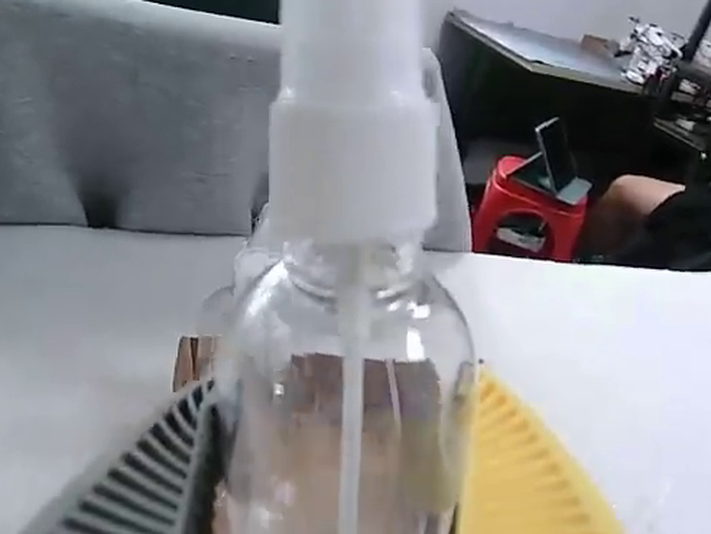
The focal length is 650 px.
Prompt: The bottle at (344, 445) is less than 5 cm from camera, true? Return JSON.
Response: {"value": false}

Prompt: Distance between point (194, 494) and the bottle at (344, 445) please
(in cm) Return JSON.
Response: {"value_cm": 2.2}

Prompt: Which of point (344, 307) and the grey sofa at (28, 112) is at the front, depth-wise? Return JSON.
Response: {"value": "point (344, 307)"}

